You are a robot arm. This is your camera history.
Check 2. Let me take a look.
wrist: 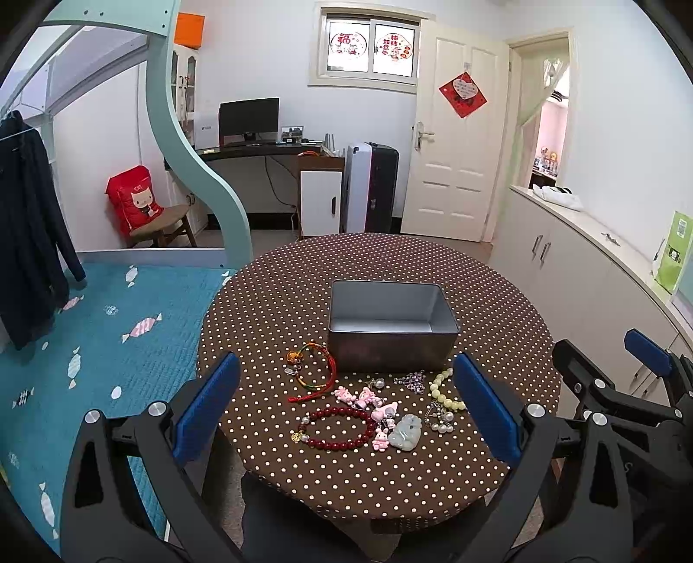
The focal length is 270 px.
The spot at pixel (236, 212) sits 81 cm from the camera.
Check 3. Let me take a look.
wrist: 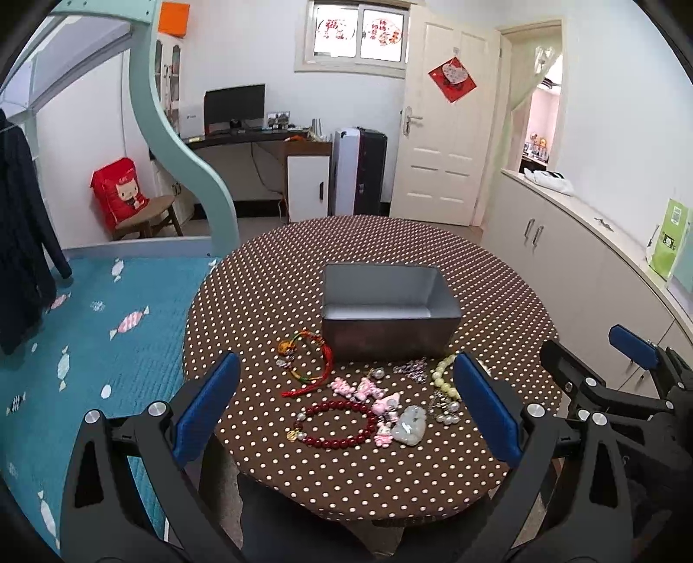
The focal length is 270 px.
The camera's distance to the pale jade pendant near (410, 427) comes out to 21 cm.
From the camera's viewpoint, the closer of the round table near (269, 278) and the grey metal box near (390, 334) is the grey metal box.
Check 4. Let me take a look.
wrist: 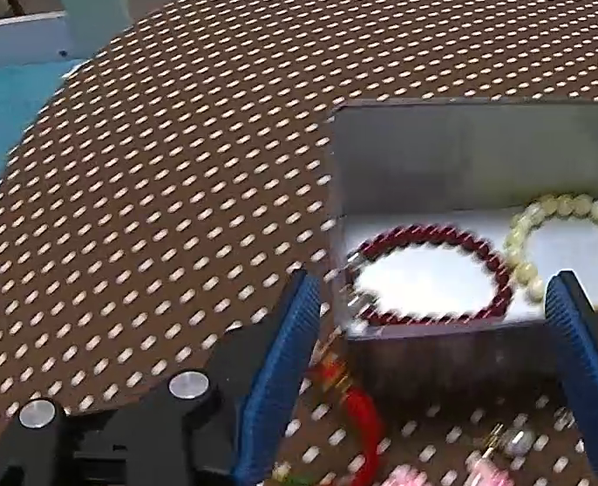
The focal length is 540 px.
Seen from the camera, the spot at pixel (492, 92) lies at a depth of 29 cm.
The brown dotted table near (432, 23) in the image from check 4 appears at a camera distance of 34 cm.
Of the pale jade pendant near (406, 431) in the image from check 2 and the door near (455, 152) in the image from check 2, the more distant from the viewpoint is the door.
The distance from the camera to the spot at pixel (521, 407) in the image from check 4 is 18 cm.
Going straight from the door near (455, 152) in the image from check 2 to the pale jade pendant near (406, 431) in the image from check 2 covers 227 cm.
